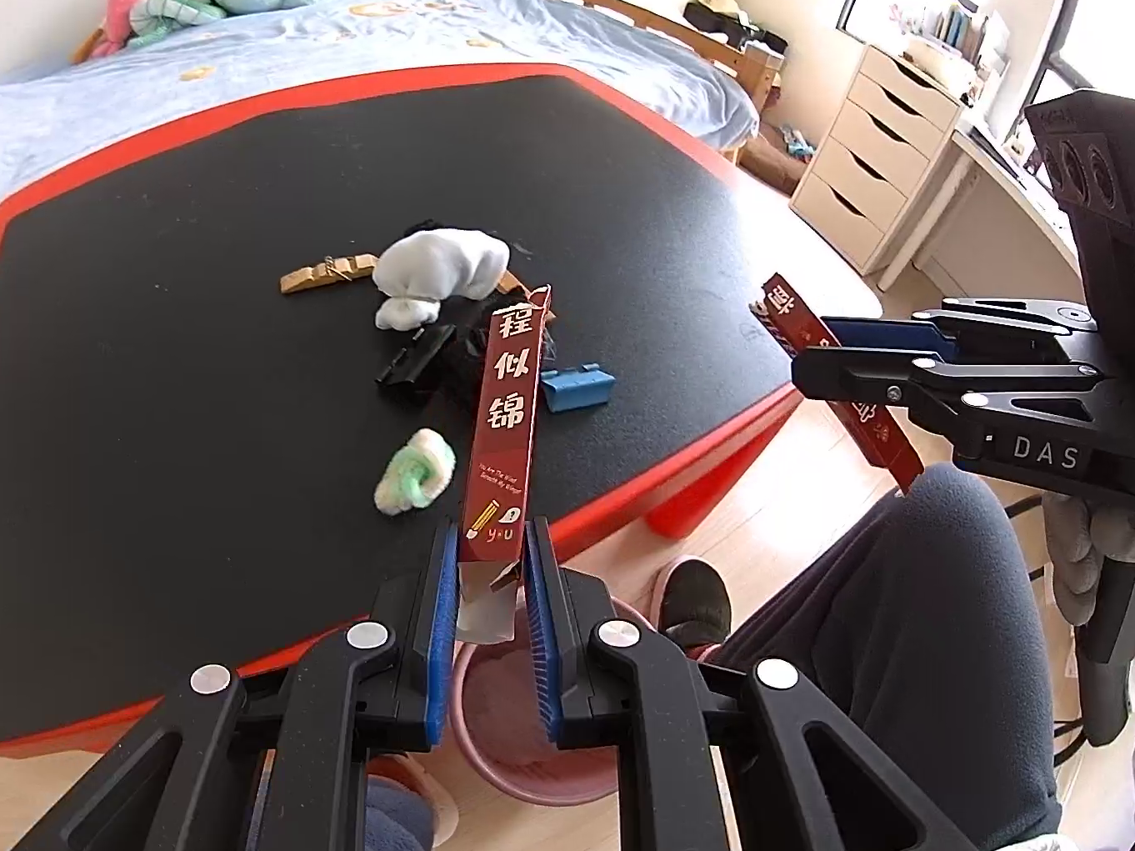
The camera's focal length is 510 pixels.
If the robot picked up the wooden peg at (x=327, y=277), it would carry it to the flattened red carton at (x=508, y=390) by moving it to the right in the frame.
the depth move for the blue clip at (x=575, y=386) to reach the flattened red carton at (x=508, y=390), relative to the camera, is closer
From the wooden peg at (x=327, y=277), the spot where the green-white wad at (x=415, y=482) is lies, in the camera's frame, 6 cm right, 10 cm down and 7 cm back.
Moving the blue clip at (x=575, y=386) over to the wooden peg at (x=327, y=277) requires a horizontal shift in the frame to the left.
In distance from the camera, the pink bin at (x=486, y=732) compared with the blue clip at (x=575, y=386) is farther.
The answer for where the pink bin at (x=486, y=732) is vertically in the image relative to the green-white wad at (x=415, y=482) is down.
